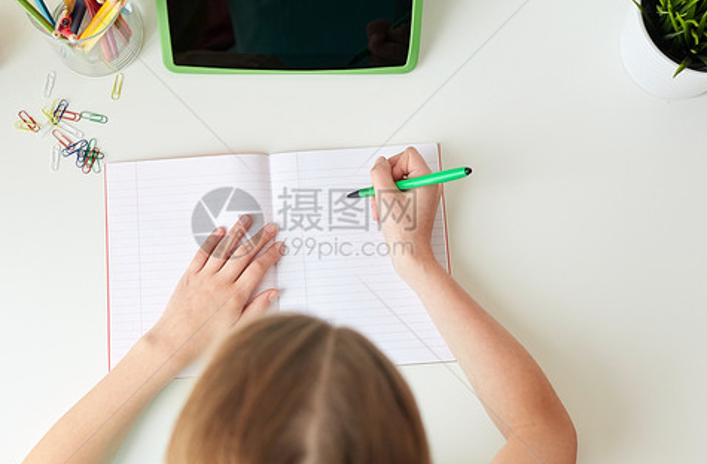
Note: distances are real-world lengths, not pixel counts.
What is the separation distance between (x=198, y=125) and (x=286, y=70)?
0.11 meters

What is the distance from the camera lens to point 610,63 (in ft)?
2.89

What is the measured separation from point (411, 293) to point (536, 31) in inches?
12.7

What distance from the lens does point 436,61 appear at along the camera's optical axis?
872mm

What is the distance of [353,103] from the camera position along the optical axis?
0.86 metres

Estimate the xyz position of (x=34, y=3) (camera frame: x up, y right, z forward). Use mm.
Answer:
(238, -332, 805)

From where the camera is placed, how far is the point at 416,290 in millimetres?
821

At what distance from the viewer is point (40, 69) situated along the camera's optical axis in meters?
0.85

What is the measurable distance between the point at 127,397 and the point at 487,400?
0.36 metres

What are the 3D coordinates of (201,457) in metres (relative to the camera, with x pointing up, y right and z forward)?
(-0.14, -0.09, 0.49)

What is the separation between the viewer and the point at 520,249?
2.78 feet

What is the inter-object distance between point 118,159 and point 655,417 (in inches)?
24.5

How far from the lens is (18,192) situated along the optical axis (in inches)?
32.9

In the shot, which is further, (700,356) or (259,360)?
(700,356)

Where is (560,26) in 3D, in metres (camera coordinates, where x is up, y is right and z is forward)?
(0.23, 0.23, 0.89)

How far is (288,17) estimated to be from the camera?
82 cm

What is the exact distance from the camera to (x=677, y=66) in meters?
0.81

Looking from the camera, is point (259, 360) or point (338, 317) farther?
point (338, 317)

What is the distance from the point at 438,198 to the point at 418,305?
0.11 m

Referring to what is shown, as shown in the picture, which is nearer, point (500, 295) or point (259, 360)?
point (259, 360)

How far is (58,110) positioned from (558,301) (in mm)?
572
